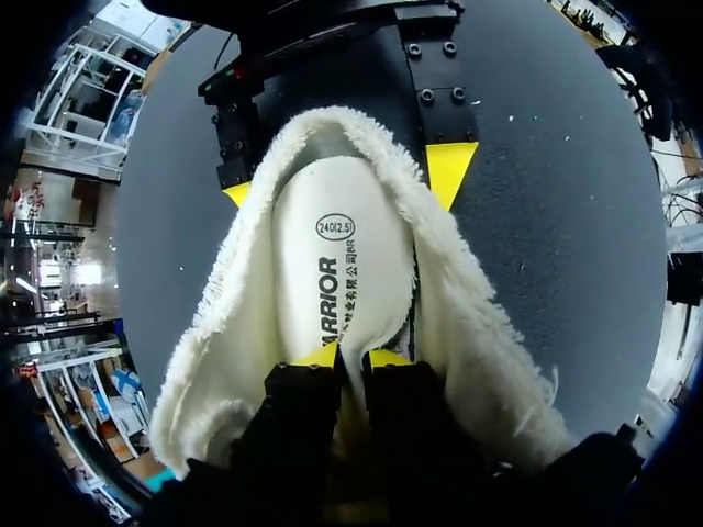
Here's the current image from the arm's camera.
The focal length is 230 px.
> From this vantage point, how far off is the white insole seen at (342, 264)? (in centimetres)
9.8 centimetres
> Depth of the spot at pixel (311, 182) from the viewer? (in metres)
0.098 metres
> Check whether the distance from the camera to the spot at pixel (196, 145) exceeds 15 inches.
no
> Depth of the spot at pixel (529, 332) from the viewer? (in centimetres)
9.3 centimetres
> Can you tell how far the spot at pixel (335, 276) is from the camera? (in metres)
0.098 metres
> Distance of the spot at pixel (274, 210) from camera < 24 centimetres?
yes
